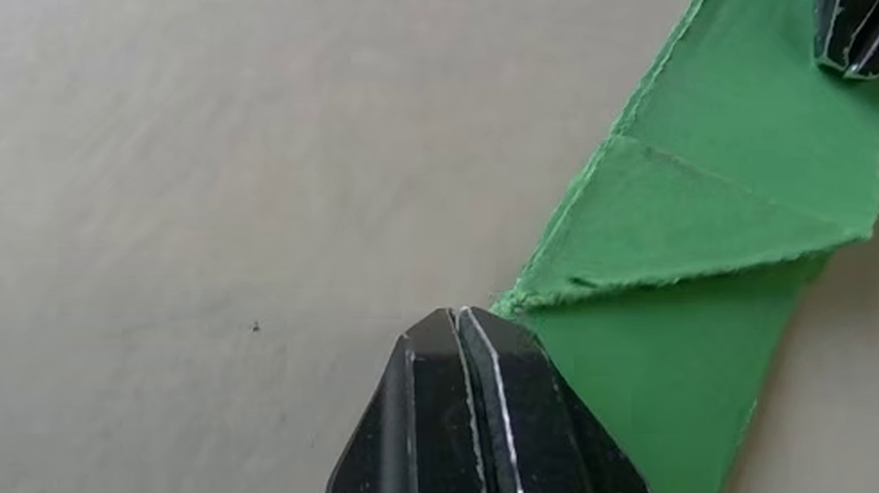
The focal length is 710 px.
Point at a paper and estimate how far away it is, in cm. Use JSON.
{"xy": [738, 169], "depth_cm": 11.6}
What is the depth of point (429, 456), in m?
0.064
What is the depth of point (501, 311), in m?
0.104
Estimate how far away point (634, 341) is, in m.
0.106
